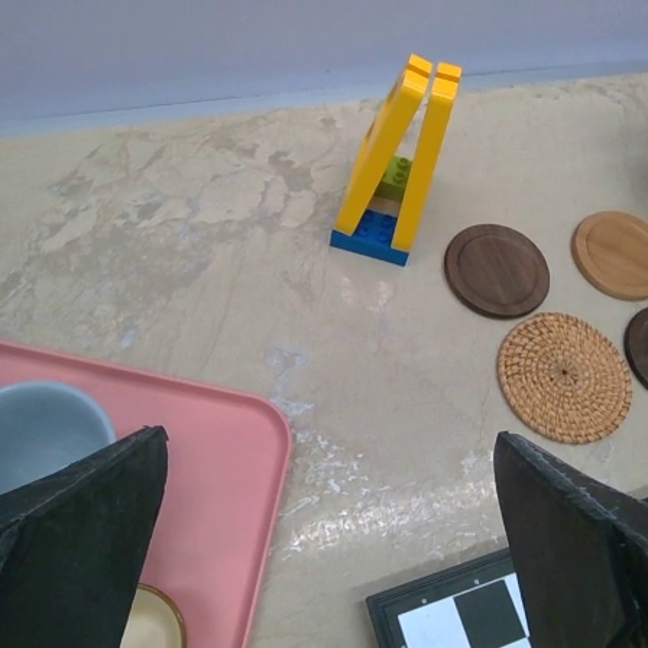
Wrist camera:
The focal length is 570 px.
How far away along the pointing direction is the pink tray at (230, 444) from the gripper fingertips?
(A) 40.7cm
(B) 72.7cm
(C) 22.7cm
(D) 12.7cm
Answer: D
Say whether the pale blue cup at (28, 430) is less than 10cm from the pincer tips.
(A) Yes
(B) No
Answer: B
Tell me whether the pink tray at (230, 444) is left or right of the end effector.
(A) right
(B) left
Answer: B
